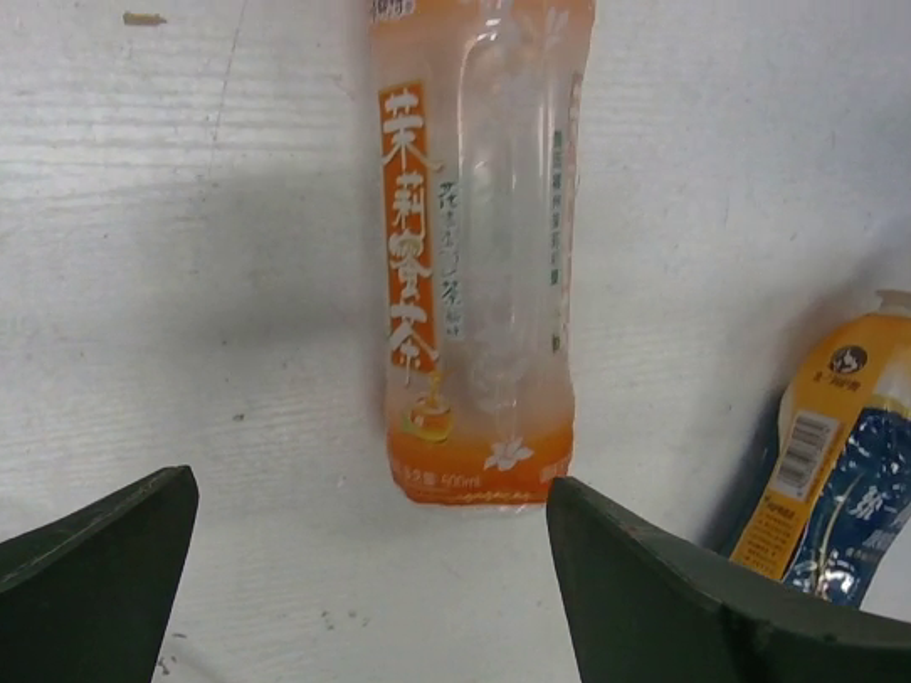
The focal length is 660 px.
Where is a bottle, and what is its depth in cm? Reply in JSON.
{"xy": [481, 76], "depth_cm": 17.3}
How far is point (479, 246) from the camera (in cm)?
18.7
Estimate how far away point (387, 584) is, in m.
0.283
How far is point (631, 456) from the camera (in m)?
0.290
